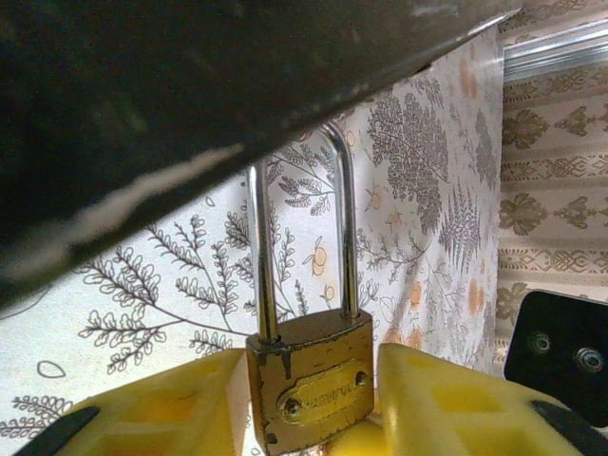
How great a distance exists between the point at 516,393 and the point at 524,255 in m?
0.58

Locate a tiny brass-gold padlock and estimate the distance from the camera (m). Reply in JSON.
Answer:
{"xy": [309, 380], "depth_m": 0.088}

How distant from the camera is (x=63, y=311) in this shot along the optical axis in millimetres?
91

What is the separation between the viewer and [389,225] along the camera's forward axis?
0.793 feet

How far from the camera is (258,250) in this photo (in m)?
0.09

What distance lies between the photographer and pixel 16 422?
0.08m

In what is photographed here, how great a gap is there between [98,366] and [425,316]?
0.815ft

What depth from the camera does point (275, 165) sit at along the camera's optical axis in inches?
6.03

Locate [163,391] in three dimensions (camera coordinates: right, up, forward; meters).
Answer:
(-0.028, -0.032, 0.072)

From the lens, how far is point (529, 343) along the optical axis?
0.15 metres

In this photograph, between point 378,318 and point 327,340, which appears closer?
point 327,340

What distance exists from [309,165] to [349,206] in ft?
0.25

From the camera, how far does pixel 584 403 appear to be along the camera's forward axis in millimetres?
128

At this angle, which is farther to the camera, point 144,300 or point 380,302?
point 380,302

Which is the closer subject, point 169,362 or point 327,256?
point 169,362

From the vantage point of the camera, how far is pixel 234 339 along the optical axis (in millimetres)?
135

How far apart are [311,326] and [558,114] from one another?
2.142ft

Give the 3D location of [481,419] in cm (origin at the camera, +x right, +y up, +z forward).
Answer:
(2.8, -3.1, 5.9)
